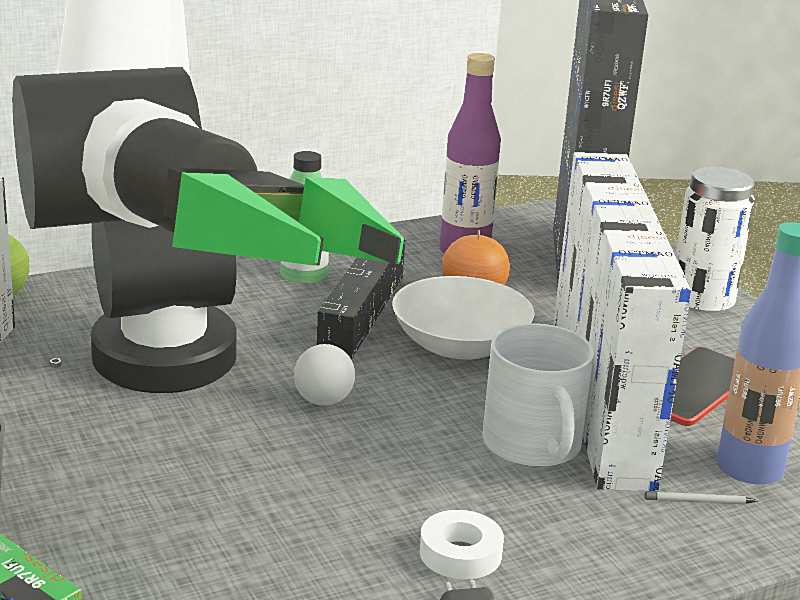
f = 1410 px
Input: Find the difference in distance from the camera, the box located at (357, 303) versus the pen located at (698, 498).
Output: 0.20 meters
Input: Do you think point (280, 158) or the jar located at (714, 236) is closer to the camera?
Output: the jar located at (714, 236)
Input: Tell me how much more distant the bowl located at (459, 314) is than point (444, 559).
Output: 0.39 meters
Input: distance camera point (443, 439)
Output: 1.27 meters
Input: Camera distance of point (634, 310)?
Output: 1.14 meters
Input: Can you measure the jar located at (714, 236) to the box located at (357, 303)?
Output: 0.39 meters
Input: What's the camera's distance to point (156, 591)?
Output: 1.06 meters
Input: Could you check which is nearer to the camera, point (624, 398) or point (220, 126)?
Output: point (624, 398)
